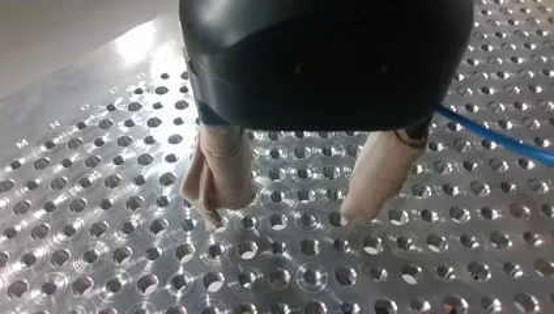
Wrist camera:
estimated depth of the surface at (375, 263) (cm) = 17.2
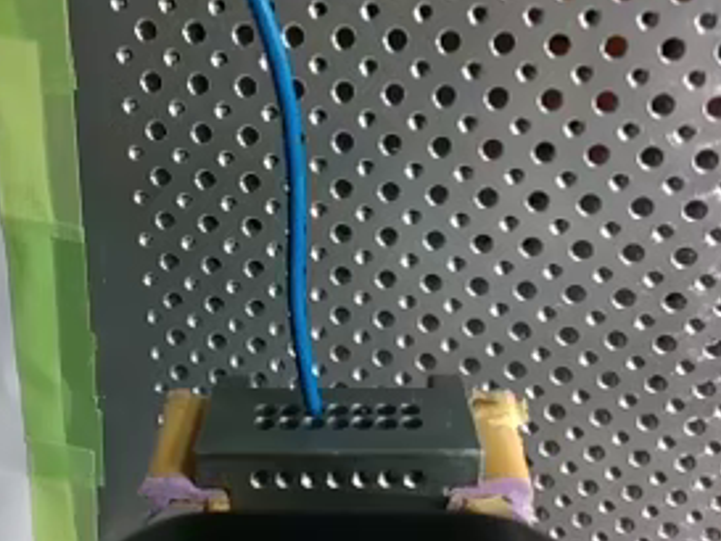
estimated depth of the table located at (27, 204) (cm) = 35.6
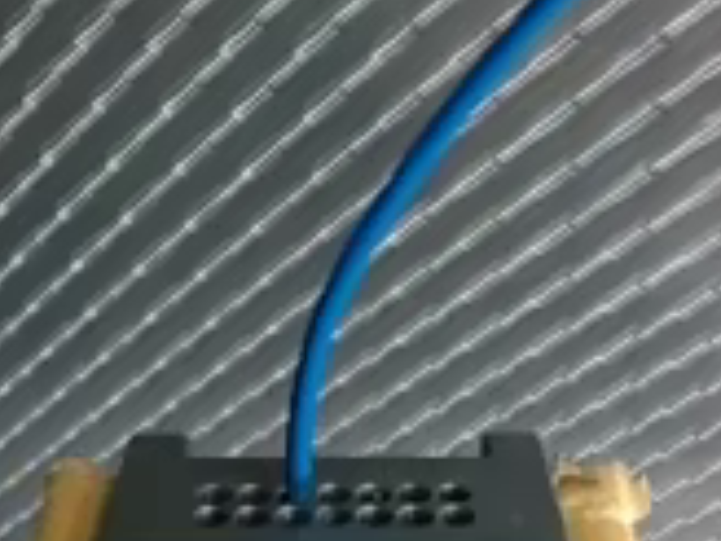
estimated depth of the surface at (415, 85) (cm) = 34.1
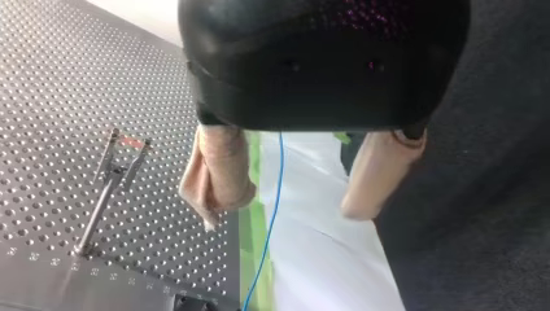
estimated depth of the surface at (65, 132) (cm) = 55.3
